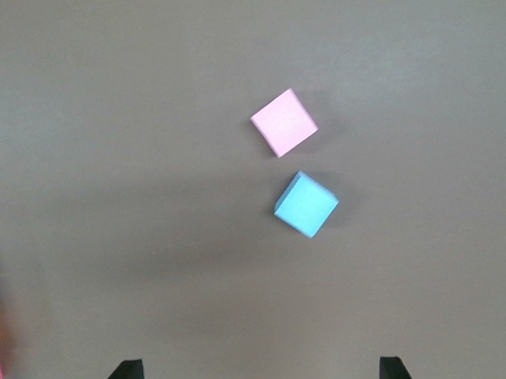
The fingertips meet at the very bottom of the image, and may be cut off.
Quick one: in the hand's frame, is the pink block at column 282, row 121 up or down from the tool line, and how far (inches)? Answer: 6 inches up.
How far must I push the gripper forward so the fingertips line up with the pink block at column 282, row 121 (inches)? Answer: About 14 inches.
